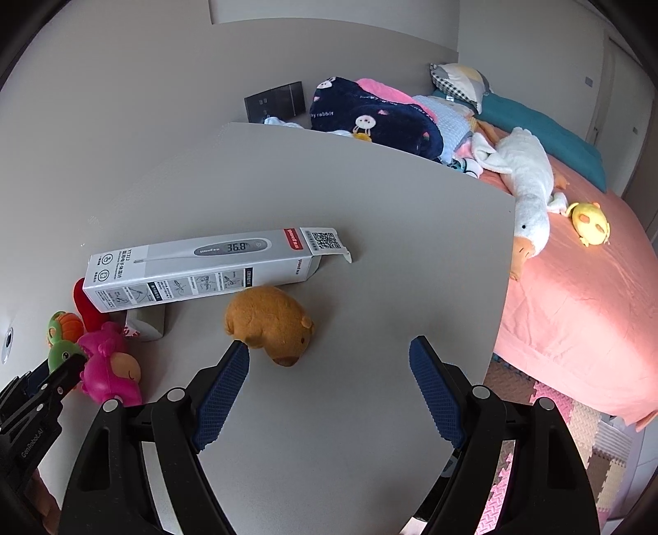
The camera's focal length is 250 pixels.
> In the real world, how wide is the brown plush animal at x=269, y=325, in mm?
Approx. 45 mm.
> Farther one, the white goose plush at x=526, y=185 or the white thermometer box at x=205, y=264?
The white goose plush.
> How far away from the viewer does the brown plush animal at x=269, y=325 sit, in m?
Approx. 0.119 m.
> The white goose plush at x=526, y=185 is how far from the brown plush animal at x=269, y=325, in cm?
Approx. 85.9 cm.
